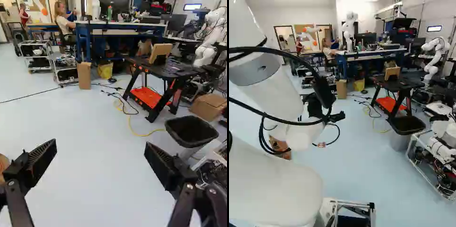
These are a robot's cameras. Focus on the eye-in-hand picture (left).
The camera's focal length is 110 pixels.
Input: Longest side of the cardboard box located at (84,76) — how long? Answer in cm. Roughly is fine. Don't use digits.
Output: forty-nine centimetres
Input: Is the cardboard box located at (84,76)'s width under 50 centimetres? Reply YES or NO.
Output: YES
